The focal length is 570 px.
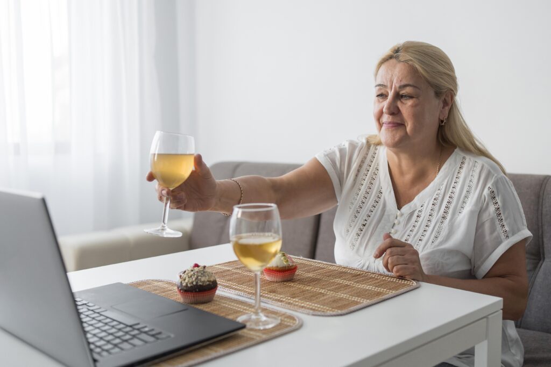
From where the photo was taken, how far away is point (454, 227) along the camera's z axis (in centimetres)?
161

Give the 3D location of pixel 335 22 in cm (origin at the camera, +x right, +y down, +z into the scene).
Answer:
(29, -79, 280)

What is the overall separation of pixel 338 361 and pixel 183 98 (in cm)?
298

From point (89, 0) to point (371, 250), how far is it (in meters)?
2.26

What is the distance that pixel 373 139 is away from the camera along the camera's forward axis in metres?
1.95

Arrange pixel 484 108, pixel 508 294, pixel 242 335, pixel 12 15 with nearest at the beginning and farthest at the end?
pixel 242 335 → pixel 508 294 → pixel 484 108 → pixel 12 15

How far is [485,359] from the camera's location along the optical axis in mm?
1139

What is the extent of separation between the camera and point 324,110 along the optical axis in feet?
9.42

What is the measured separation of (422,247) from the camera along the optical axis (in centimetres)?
162

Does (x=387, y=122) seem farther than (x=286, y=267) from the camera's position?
Yes

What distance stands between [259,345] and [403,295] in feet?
1.31

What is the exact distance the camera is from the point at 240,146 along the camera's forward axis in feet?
11.1

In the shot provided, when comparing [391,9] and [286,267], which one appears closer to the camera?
[286,267]

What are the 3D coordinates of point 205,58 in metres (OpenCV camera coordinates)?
(-0.44, -0.78, 3.57)

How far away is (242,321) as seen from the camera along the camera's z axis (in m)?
0.99

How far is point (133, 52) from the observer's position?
3322 mm

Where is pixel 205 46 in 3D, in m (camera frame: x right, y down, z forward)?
(-0.43, -0.86, 3.55)

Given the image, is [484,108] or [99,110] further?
[99,110]

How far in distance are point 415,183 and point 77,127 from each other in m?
2.03

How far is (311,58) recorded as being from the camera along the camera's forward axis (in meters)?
2.94

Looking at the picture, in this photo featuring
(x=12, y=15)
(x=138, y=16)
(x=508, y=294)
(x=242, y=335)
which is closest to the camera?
(x=242, y=335)

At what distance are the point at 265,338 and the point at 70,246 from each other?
6.06 ft

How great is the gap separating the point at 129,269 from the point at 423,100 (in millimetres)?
986
